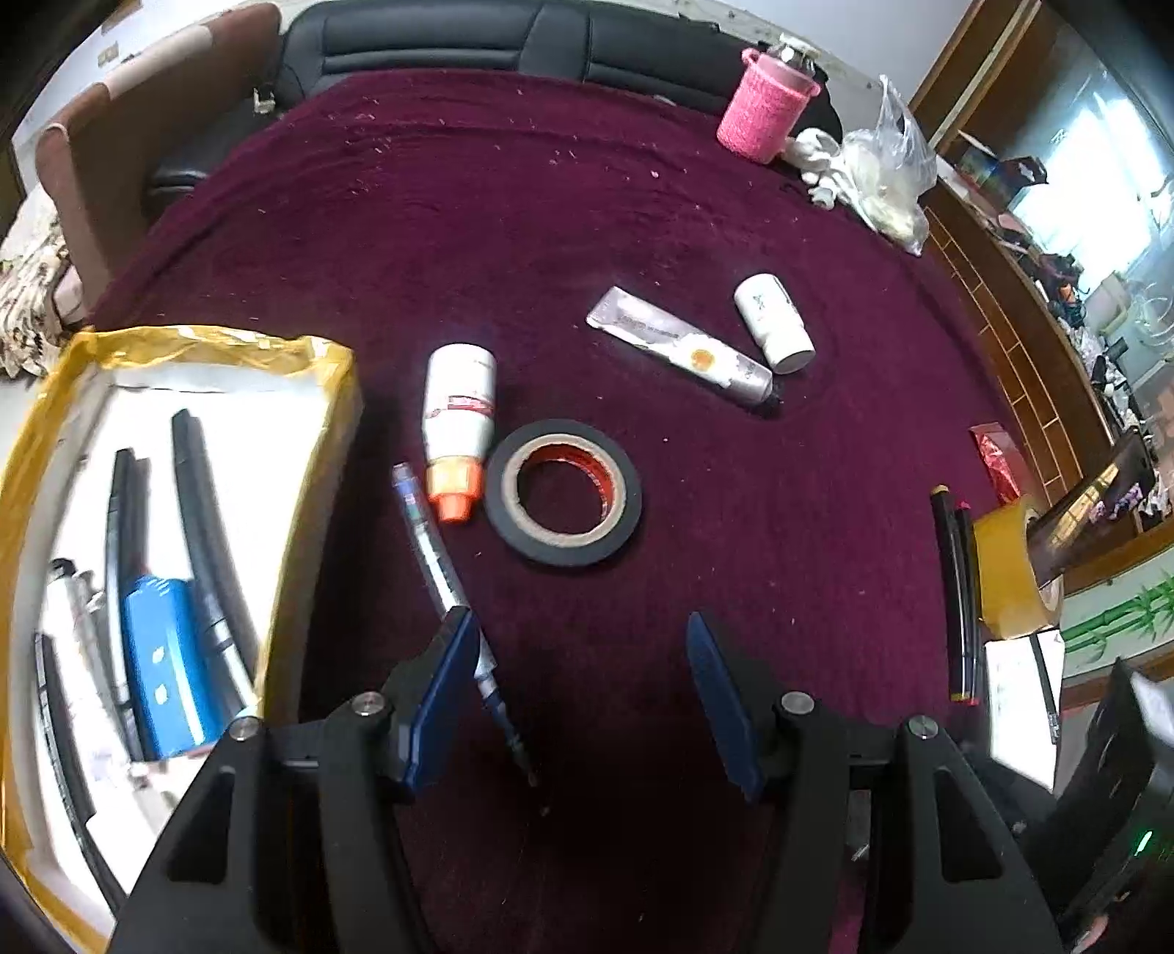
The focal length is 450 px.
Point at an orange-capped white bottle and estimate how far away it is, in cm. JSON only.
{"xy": [459, 423], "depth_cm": 16.0}
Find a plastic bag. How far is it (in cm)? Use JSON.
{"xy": [888, 169], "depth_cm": 34.8}
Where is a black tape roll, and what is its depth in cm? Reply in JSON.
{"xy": [563, 503], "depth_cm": 18.3}
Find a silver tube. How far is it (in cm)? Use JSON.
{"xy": [679, 346], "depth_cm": 22.0}
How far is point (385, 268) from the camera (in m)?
0.213
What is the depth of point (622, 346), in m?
0.224
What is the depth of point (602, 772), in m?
0.143
